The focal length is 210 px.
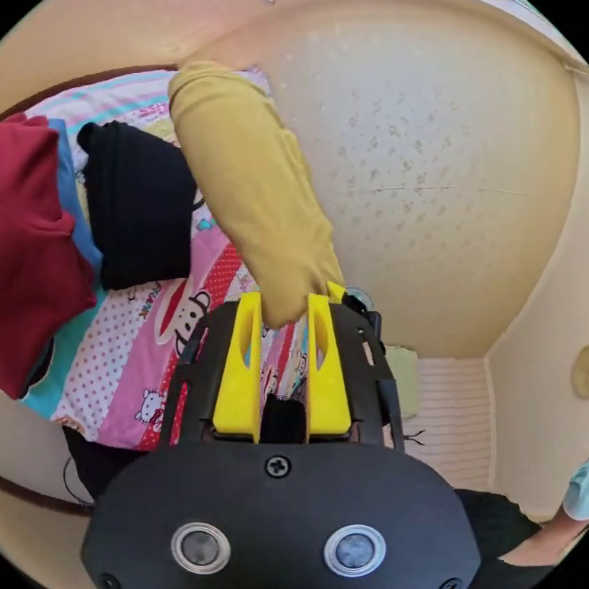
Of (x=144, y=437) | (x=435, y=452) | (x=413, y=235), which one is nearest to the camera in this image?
(x=144, y=437)

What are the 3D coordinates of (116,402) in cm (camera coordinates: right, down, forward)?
(-35.3, 21.3, 30.1)

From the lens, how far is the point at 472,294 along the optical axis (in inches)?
64.28

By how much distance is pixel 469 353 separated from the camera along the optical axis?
2330 mm

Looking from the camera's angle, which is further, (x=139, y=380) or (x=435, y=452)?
(x=435, y=452)

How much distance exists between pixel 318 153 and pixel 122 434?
1563 millimetres

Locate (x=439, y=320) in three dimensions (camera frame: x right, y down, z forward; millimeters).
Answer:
(1581, 276, 2026)

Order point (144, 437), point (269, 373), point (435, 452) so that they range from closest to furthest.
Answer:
1. point (144, 437)
2. point (269, 373)
3. point (435, 452)

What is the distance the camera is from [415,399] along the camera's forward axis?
2195 mm

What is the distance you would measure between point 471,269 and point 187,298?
6.677 ft

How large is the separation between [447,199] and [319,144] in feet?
3.052

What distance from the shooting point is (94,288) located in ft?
0.945

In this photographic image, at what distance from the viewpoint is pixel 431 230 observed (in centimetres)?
136.4

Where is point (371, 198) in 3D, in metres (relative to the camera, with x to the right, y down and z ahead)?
(0.530, -0.651, 1.334)

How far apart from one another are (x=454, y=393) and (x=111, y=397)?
3.408m

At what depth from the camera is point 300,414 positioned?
34.64 inches

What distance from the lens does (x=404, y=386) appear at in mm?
2306

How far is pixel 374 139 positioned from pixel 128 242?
1350mm

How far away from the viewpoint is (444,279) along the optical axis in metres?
1.630

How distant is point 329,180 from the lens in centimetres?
130.9

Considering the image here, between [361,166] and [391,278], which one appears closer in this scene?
[361,166]

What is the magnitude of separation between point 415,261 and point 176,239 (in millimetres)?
1716

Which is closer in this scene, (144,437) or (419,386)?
(144,437)
